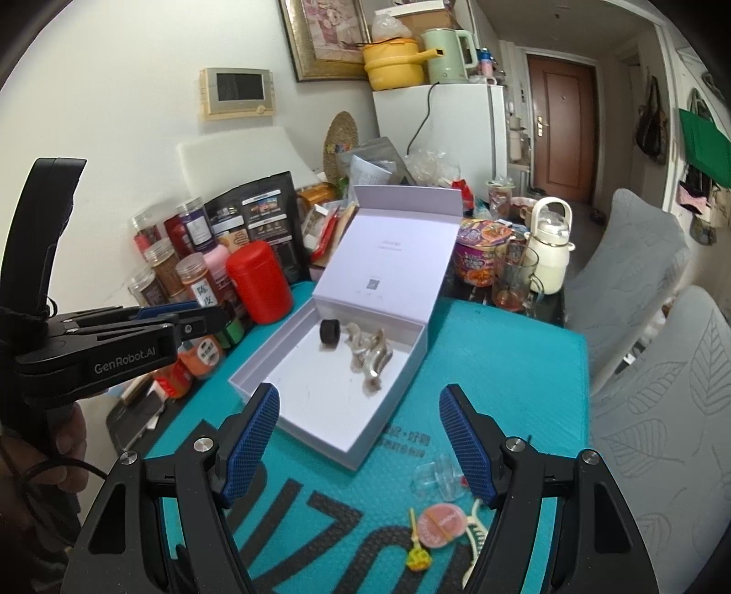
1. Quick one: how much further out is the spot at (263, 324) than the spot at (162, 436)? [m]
0.19 metres
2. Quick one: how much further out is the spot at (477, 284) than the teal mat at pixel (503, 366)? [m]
0.17 metres
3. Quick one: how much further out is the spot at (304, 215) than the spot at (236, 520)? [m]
0.43 metres
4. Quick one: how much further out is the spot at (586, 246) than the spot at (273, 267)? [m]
1.34 metres
